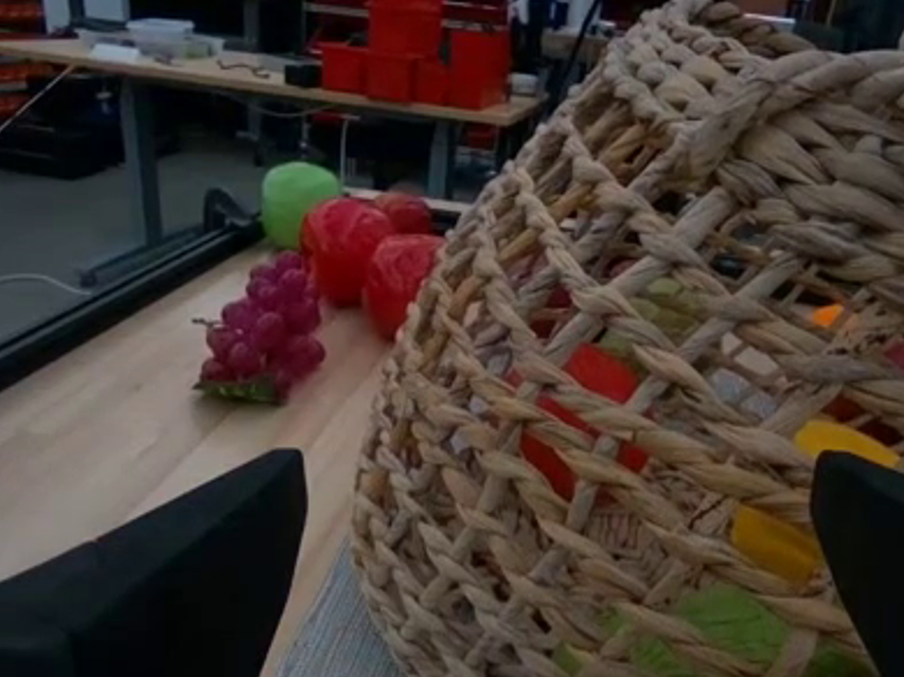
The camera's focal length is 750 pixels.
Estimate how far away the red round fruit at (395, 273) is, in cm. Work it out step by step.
True size ~ 6.9 cm
Opposite edges: (371, 318), (416, 235)
Size in the image = sqrt((416 - 371)**2 + (318 - 235)**2) = 94 px
Distance from the camera = focal length * true size / size in the image = 750 * 6.9 / 94 = 55.1 cm
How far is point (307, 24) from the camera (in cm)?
436.9
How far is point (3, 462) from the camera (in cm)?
37.0
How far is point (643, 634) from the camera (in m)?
0.168
